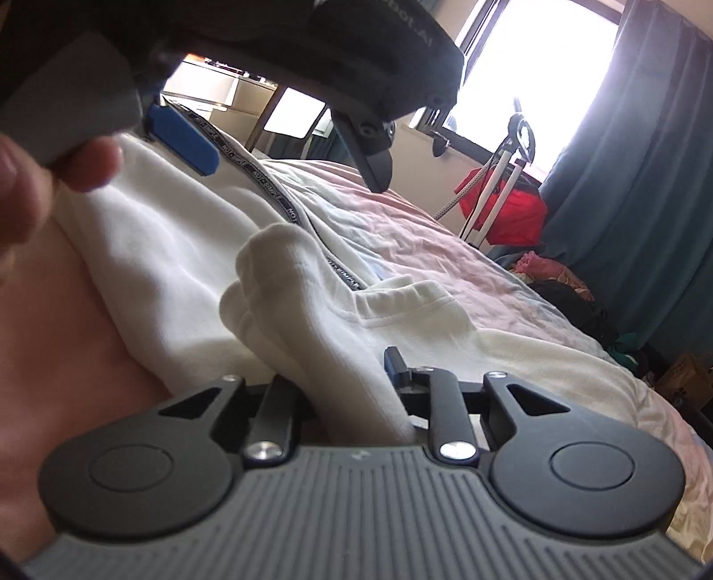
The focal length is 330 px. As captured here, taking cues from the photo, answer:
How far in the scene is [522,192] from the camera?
1232 millimetres

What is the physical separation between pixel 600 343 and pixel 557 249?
1.773 feet

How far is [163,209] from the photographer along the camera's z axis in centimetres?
23.5

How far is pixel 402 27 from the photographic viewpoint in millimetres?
70

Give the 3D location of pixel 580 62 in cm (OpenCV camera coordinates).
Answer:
(123.6, -122.0, 128.4)

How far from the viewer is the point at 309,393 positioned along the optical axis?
0.284ft

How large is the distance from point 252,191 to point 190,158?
126mm

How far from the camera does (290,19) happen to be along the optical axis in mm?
67

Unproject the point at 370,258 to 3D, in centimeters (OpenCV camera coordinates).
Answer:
(1.0, -2.6, 44.7)

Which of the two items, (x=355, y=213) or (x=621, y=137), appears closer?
(x=355, y=213)

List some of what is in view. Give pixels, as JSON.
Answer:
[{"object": "garment", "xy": [177, 249]}]

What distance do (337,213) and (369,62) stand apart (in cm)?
41.7

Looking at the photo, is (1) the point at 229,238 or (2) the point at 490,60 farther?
(2) the point at 490,60

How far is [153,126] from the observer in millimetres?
155

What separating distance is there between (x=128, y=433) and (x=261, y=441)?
3.0 cm

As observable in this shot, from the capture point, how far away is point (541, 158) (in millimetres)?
1529

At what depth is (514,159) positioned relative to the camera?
1204 mm

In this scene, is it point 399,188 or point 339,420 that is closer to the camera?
point 339,420
